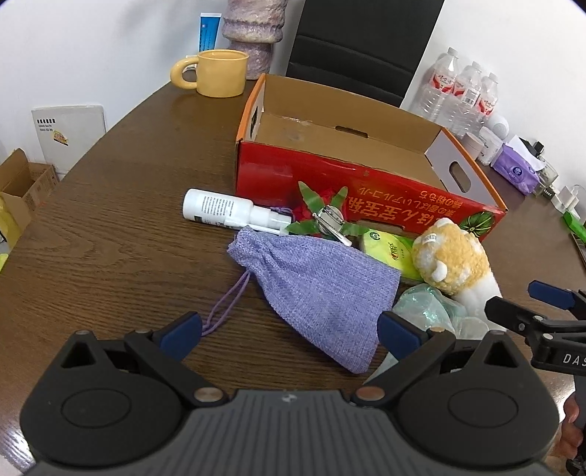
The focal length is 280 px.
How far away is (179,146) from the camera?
32.3 cm

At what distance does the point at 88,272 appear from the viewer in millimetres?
190

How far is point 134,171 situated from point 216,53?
0.32 meters

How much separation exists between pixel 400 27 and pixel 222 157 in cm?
43.7

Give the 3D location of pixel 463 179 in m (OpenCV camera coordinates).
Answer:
(0.263, -0.092, 0.362)

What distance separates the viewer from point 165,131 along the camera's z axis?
344mm

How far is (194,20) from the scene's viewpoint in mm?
500

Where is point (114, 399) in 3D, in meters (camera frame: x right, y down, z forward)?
(-0.043, 0.038, 0.047)

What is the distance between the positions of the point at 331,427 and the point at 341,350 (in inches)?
5.83

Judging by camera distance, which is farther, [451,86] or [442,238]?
[451,86]

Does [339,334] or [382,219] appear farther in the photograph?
[382,219]

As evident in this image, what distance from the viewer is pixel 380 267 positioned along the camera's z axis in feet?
0.73

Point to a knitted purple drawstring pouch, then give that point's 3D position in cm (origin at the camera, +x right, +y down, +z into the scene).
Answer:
[315,290], at (1.7, 4.0, 21.0)

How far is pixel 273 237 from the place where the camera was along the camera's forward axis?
0.721ft

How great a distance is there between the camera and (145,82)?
0.63 meters

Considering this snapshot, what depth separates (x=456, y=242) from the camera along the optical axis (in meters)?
0.20

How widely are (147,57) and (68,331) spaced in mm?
745

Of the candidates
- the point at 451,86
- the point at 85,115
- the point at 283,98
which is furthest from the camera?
the point at 85,115
